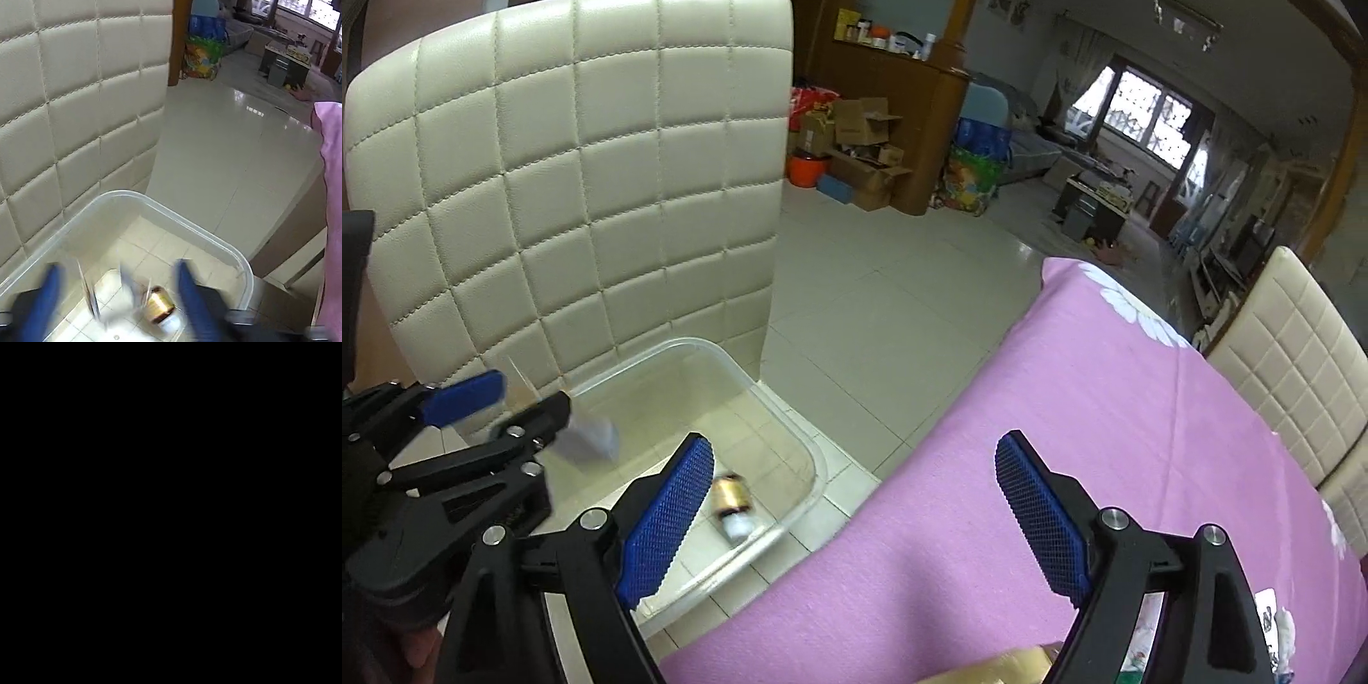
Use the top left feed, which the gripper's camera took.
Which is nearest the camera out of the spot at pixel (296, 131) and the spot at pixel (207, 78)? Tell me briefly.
Should be the spot at pixel (296, 131).

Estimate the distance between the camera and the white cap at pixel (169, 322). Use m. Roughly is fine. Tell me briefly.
0.4 meters.

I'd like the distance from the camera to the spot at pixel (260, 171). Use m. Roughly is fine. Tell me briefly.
Roughly 1.6 meters.

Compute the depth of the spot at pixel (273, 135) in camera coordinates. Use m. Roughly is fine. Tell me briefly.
Around 2.0 meters.

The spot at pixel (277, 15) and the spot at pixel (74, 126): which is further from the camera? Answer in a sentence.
The spot at pixel (277, 15) lies farther out.

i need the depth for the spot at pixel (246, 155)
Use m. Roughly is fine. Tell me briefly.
Close to 1.6 meters.

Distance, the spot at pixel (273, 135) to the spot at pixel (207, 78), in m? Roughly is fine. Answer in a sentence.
That's roughly 0.9 meters.

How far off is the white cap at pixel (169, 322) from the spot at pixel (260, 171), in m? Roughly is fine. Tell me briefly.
1.3 meters

